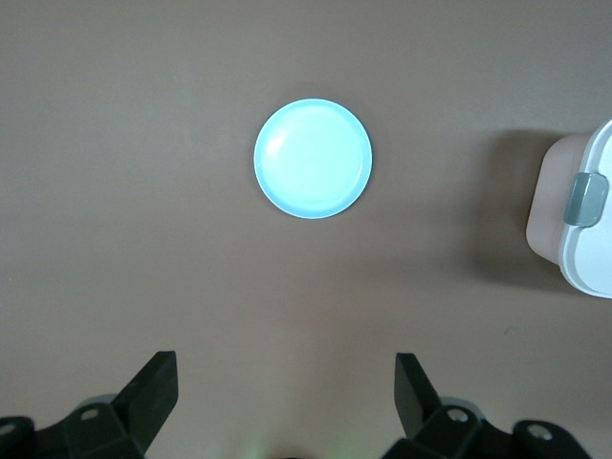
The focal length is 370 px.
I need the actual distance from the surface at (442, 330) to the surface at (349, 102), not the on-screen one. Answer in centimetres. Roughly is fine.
42 centimeters.
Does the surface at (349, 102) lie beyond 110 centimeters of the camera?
No.
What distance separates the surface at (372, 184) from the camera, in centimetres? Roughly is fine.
60 centimeters.
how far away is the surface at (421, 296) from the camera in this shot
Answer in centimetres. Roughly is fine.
64 centimeters.
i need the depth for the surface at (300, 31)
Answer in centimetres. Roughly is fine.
56 centimeters.
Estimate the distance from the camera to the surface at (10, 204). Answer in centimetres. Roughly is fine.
63 centimeters.
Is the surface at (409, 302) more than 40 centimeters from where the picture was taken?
Yes.
